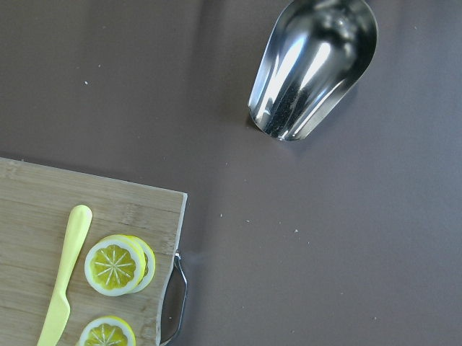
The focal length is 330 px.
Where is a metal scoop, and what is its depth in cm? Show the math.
Position in the image: (320, 50)
Endpoints: (266, 47), (354, 83)
Span in pixels = sqrt((354 - 266)**2 + (83 - 47)**2) = 95 px
Real span ~ 9.1 cm
Distance = focal length * real span / span in pixels = 330 * 9.1 / 95 = 31.6 cm
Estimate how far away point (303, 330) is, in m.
0.345
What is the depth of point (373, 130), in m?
0.344
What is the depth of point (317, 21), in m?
0.320
